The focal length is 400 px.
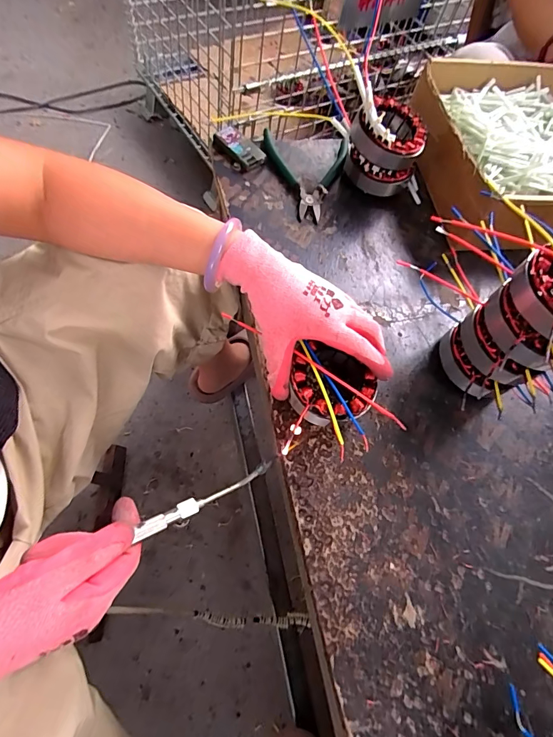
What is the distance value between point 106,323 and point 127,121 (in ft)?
4.266

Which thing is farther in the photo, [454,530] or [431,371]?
[431,371]

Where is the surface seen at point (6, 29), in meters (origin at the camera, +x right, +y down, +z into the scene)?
(-1.012, -1.271, 1.491)

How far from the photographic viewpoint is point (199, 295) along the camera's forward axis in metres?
0.475

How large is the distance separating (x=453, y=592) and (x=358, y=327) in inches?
9.77

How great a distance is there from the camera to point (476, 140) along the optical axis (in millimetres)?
471

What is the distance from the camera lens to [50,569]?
244mm

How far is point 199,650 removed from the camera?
0.755 meters

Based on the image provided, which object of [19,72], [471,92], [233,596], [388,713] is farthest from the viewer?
[19,72]

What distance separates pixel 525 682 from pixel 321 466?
24.1cm

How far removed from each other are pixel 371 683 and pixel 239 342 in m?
0.579

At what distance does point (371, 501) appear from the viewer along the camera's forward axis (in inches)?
14.61

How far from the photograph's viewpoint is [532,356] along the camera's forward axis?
34.0 centimetres

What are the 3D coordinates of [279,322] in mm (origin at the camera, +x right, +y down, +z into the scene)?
(2, -40, 349)

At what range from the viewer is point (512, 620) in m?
0.349

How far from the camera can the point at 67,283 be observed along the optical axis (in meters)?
0.380

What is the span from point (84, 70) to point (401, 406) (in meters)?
1.724

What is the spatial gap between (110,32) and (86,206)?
169.7 cm

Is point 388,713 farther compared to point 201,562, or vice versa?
point 201,562

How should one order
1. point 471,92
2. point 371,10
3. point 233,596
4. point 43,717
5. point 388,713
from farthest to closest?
point 371,10
point 233,596
point 471,92
point 43,717
point 388,713

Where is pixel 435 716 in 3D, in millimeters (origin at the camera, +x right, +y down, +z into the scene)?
(124, 272, 311)

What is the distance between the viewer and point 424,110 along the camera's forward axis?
51.3 cm
